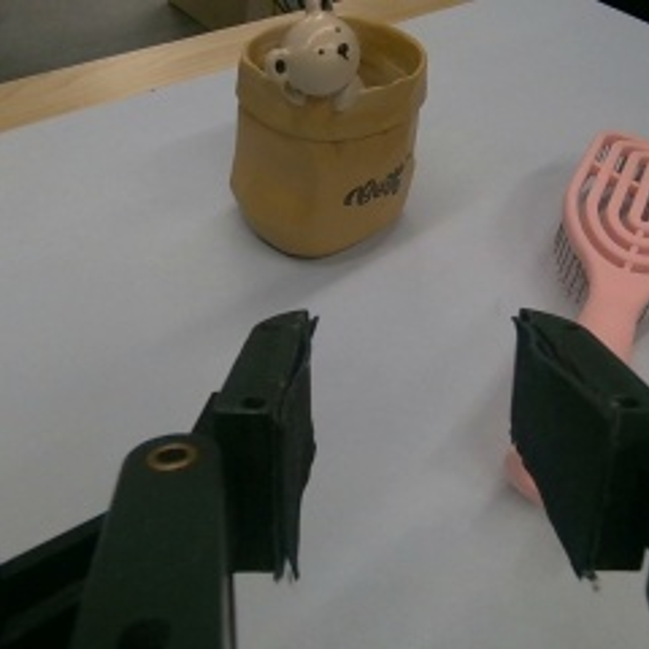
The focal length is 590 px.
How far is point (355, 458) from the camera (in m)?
0.20
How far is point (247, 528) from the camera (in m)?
0.08
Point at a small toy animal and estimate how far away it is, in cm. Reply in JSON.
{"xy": [315, 55], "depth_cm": 19.4}
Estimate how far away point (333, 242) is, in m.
0.26
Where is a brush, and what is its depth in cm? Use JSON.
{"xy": [647, 228], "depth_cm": 25.2}
